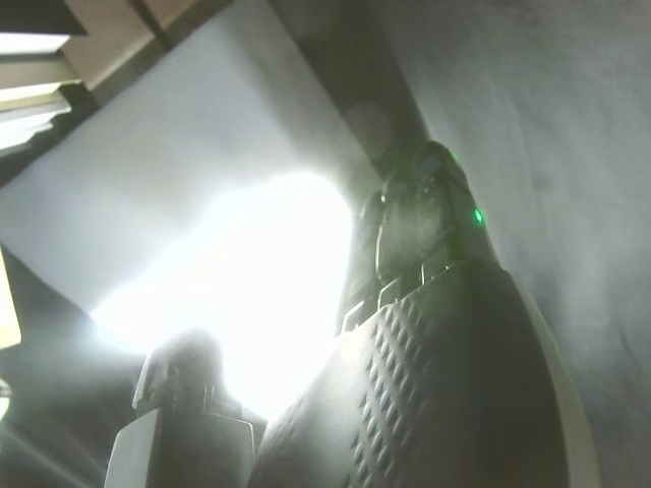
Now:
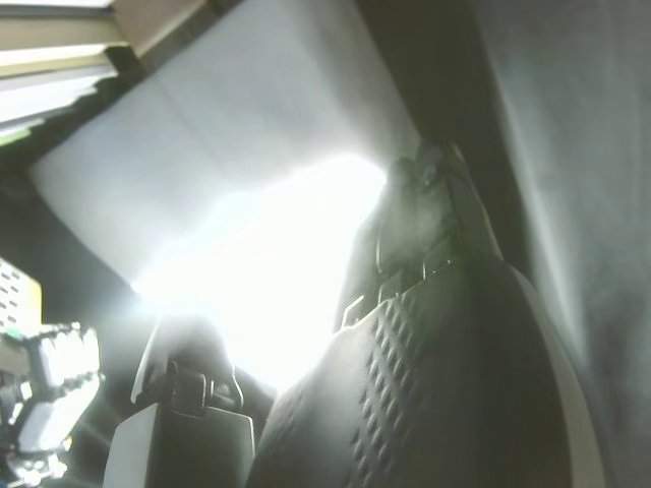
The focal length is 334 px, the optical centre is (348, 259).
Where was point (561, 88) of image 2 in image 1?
[463, 104]
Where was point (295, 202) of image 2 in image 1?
[252, 218]
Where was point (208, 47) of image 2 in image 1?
[157, 80]
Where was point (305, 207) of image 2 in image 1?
[262, 222]
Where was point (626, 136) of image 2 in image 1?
[515, 139]
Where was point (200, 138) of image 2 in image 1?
[155, 164]
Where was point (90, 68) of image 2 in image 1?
[45, 106]
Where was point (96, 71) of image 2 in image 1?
[51, 108]
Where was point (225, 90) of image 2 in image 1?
[176, 119]
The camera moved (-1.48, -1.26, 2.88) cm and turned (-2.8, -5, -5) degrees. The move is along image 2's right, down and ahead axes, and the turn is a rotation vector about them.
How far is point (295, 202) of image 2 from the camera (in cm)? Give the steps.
Same point in image 1: (252, 218)
Lens distortion: small
Corrected for the turn = (252, 218) rotated by (2.8, 5, 5) degrees = (287, 195)
Disparity in x = 287 - 295 = -8 px, too small to triangulate
Depth by eye ~ 38.1 cm
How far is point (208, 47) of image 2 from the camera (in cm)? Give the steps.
Same point in image 1: (157, 80)
Lens distortion: small
Corrected for the turn = (157, 80) rotated by (2.8, 5, 5) degrees = (206, 52)
Disparity in y = 52 - 47 = 5 px, too small to triangulate
Depth by eye ~ 31.6 cm
